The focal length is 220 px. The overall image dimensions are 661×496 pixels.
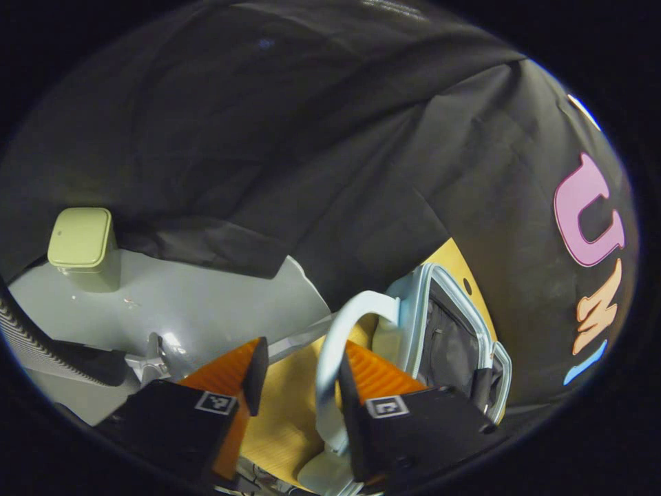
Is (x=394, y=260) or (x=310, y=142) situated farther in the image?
(x=394, y=260)

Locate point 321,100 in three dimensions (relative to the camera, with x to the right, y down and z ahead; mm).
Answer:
(-7, -354, 366)

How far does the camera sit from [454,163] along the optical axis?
538 mm

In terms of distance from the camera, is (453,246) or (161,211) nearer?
(161,211)

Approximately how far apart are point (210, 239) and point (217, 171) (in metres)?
0.28

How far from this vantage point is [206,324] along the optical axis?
654 mm

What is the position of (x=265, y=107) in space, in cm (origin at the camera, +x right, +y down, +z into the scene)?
(-11.5, -31.1, 32.9)

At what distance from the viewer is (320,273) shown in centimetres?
91.5

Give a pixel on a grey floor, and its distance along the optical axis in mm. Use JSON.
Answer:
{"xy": [197, 310], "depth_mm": 660}

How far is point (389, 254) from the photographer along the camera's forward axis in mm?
726

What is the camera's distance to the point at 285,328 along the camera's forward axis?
81.7 cm

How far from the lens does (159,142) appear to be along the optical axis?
0.926 ft

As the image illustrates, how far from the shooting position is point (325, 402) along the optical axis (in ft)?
0.32

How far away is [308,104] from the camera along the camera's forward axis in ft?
1.20

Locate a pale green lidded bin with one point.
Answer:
(82, 242)

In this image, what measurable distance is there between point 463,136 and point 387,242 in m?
0.47

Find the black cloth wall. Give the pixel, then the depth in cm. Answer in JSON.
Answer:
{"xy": [280, 138], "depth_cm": 42.1}

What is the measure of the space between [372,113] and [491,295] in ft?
2.28

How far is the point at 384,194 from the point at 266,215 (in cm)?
37.4

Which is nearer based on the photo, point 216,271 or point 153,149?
point 153,149
